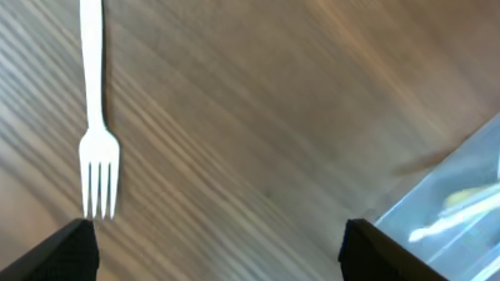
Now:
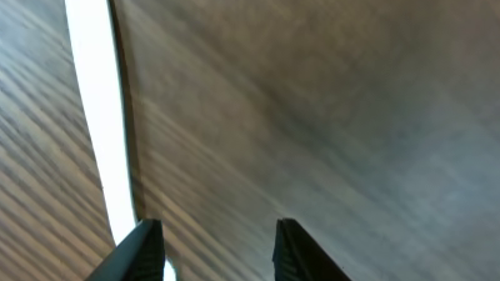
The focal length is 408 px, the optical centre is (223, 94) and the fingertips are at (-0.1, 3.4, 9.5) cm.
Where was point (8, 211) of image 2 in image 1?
[63, 112]
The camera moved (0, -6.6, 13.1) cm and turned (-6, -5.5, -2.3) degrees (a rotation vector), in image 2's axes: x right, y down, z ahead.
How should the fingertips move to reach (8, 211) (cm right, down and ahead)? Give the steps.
In image 1: (63, 112)
Lens distortion: small
Corrected for the turn = (63, 112) rotated by (6, 5.5, 2.3) degrees = (107, 64)
Disparity in y = 64 - 211 = -147 px
Pixels from centre = 64 - 94 = -30 px
Depth = (focal length · move down - pixels from centre · move ahead) / disparity = (408 · (-6.6) - (-30) · 13.1) / (-147) = (-2692.8 - (-393)) / (-147) = -2299.8 / (-147) = 15.6 cm
Right of the camera = (x - centre x) · depth / focal length = (8 - 223) · 15.6 / 408 = -8.2 cm
Down from the camera = (y - centre y) · depth / focal length = (211 - 94) · 15.6 / 408 = 4.5 cm
From the fingertips = (right, down, depth) - fingertips = (-8.2, 4.5, 15.6) - (-0.1, 3.4, 9.5) = (-8.1, 1.1, 6.1) cm
Between the fingers? no
